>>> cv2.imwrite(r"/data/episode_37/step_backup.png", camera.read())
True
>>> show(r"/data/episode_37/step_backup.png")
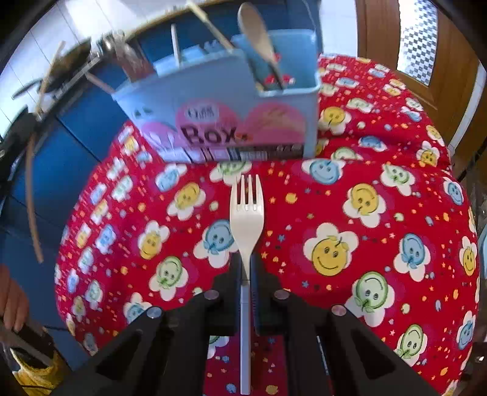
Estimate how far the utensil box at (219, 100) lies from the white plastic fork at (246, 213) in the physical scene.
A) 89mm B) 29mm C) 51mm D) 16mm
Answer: A
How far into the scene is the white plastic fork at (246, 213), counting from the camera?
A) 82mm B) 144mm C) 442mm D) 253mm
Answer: B
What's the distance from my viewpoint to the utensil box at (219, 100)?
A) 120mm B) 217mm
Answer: A
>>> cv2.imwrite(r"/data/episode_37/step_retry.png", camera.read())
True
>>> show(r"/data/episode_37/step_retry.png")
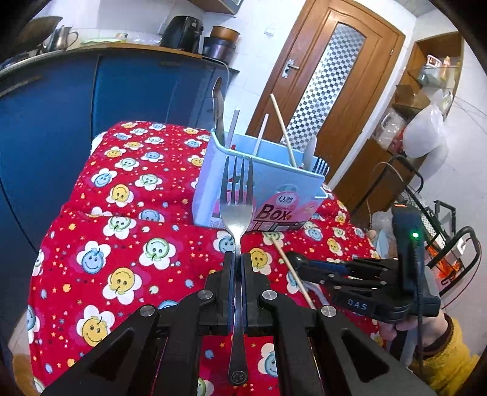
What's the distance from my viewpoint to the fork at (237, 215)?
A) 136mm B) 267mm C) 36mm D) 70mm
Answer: A
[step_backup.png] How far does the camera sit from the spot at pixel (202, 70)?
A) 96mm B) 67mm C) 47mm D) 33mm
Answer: A
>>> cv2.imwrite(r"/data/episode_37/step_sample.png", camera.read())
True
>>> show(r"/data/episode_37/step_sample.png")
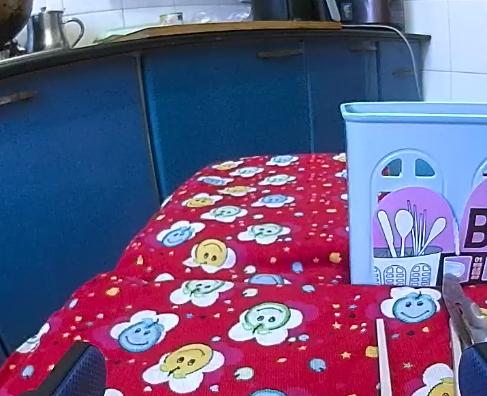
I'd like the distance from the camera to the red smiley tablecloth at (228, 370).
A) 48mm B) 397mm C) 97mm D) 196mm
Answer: D
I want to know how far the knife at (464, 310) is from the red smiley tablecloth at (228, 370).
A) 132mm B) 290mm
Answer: A
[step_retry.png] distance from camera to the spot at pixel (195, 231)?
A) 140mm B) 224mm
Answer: B
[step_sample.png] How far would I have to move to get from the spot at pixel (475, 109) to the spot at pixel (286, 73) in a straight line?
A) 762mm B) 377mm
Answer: A
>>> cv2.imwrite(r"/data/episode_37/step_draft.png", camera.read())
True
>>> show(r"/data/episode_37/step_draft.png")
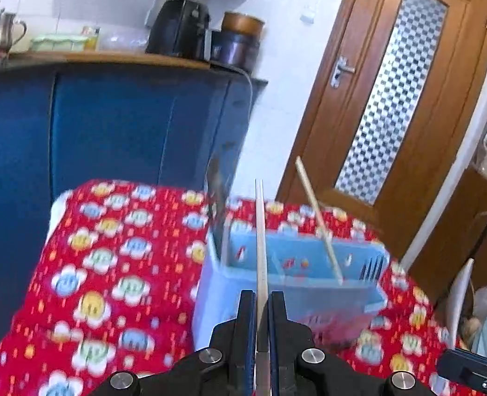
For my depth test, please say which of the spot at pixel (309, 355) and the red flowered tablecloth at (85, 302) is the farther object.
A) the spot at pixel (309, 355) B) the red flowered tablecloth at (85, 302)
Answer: B
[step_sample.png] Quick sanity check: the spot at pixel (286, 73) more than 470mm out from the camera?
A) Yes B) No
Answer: A
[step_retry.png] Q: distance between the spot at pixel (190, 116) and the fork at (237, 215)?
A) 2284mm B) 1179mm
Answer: B
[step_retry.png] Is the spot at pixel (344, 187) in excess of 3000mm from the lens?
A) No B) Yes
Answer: A
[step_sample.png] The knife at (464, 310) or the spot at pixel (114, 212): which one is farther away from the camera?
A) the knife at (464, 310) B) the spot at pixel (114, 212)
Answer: B
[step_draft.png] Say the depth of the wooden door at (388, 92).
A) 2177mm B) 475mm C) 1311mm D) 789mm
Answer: C
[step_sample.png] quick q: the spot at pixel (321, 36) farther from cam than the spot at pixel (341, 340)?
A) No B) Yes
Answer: B
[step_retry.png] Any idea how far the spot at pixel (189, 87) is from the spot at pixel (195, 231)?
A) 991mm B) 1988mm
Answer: A
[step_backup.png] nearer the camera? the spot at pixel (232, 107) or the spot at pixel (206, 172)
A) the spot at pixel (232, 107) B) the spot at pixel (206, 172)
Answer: A
